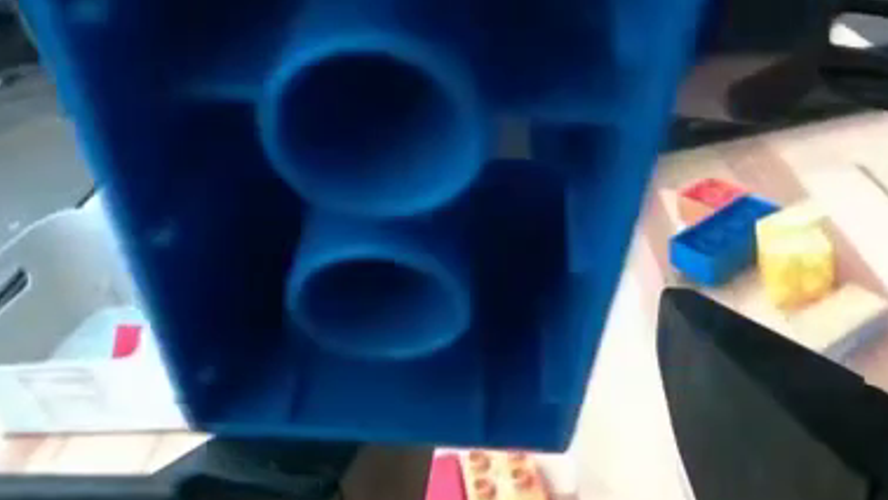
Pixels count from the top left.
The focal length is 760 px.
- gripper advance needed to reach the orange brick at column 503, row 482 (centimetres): 16
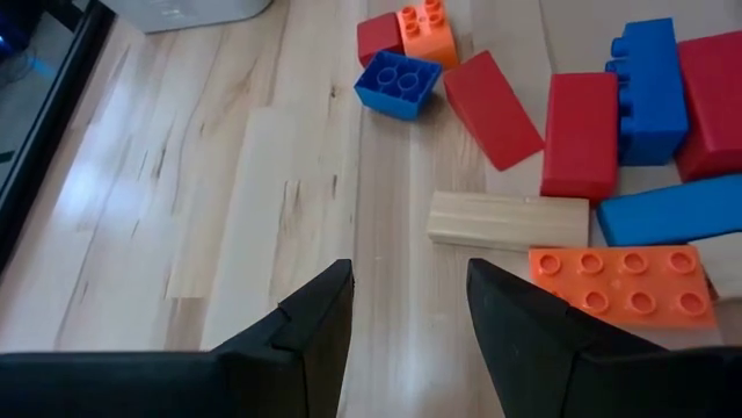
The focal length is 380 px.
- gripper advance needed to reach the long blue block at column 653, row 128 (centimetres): 7
